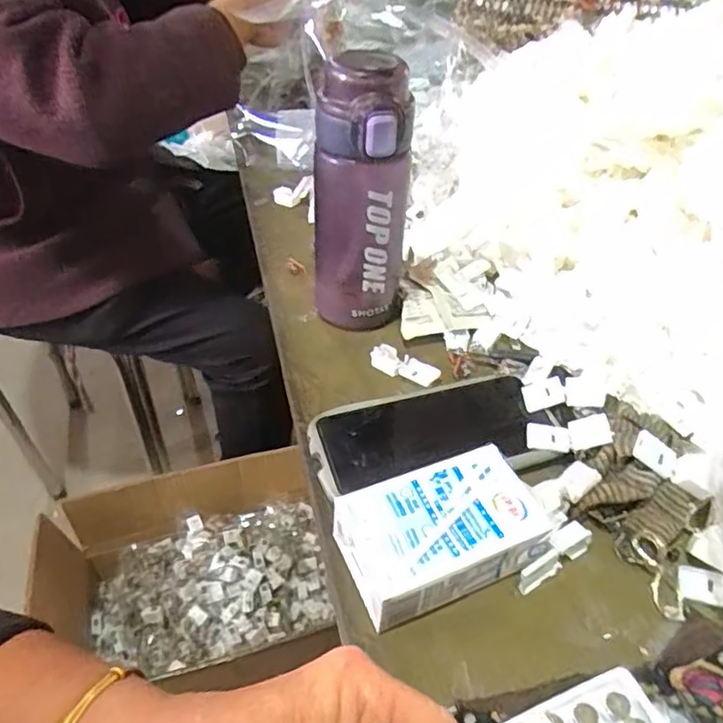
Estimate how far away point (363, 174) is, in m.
0.421
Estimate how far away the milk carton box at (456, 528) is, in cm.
34.1
